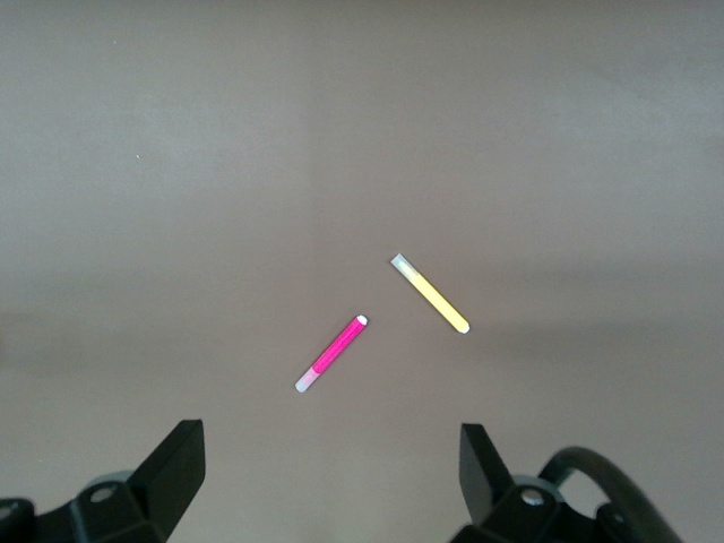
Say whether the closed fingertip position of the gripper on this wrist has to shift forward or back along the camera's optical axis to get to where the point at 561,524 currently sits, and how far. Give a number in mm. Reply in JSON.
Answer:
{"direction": "back", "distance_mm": 65}

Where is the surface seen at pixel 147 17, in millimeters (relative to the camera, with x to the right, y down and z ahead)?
(-253, -299, 506)

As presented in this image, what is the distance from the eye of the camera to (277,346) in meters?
0.582

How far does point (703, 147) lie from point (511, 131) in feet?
0.734

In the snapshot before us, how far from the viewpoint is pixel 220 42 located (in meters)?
0.508

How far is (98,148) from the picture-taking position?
1.770 feet

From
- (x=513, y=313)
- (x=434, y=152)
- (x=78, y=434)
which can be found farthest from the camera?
(x=78, y=434)

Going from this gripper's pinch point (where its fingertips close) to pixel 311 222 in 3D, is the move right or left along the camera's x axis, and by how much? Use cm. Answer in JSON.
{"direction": "left", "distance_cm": 5.5}

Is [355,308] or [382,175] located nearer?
[382,175]

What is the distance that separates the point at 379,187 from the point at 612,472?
44.7 centimetres

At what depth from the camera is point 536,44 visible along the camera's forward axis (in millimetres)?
494

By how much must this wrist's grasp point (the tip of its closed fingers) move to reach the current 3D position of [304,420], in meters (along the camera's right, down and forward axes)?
(-0.072, 0.143, 0.438)

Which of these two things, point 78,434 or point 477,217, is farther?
point 78,434

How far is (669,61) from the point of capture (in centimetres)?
49.2

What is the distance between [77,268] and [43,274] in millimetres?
49

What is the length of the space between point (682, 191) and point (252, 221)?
52.3cm

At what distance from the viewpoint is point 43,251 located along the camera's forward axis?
1.872ft

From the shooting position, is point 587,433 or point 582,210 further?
point 587,433

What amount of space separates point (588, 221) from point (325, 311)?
1.134ft

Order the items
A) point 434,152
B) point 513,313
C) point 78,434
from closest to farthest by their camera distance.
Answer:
point 434,152 < point 513,313 < point 78,434

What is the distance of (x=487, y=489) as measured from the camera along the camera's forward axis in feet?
0.380

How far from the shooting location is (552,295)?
21.68 inches

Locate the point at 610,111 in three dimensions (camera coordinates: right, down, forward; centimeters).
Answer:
(28.6, -18.8, 50.5)

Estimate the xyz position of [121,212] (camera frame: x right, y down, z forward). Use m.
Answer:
(-0.310, -0.078, 0.555)

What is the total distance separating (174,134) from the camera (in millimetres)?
532

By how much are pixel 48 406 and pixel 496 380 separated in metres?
0.628

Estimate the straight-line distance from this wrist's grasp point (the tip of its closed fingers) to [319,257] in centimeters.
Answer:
40.2
